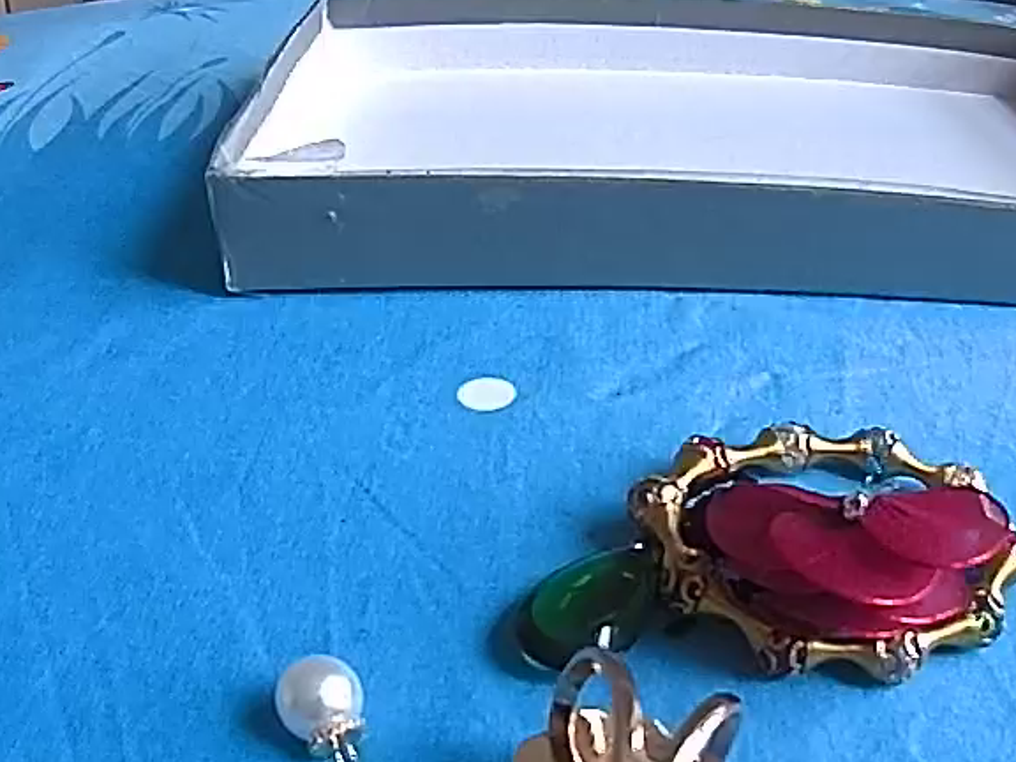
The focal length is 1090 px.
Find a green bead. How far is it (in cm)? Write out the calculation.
Location: (591, 604)
Endpoints: (515, 632), (658, 584)
Size in pixels = √((658 - 515)² + (632 - 584)²) = 151 px
Physical size ≈ 2.6 cm
Depth = focal length · physical size / size in pixels = 1090 · 2.6 / 151 = 18.8 cm
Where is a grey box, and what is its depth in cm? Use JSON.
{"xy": [415, 141], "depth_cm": 33.3}
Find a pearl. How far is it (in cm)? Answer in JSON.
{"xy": [318, 699], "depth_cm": 16.3}
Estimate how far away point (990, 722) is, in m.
0.169
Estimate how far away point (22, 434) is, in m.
0.229
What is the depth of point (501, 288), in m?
0.268
